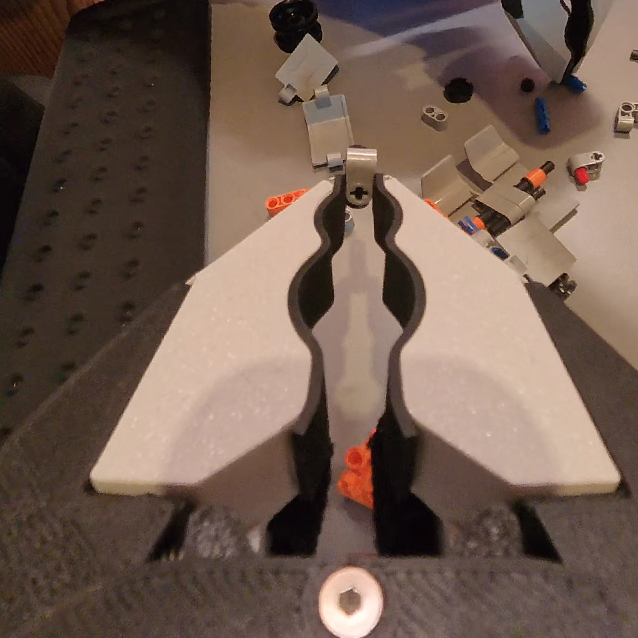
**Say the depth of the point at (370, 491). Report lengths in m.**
0.200 meters.

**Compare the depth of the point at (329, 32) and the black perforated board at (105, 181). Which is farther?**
The point at (329, 32).

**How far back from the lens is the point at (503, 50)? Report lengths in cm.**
28.8 centimeters.

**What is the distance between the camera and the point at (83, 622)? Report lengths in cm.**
5.5 centimeters.

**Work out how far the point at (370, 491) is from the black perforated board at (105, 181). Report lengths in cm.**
19.8 centimeters.

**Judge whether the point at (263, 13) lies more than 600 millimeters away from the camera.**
No.

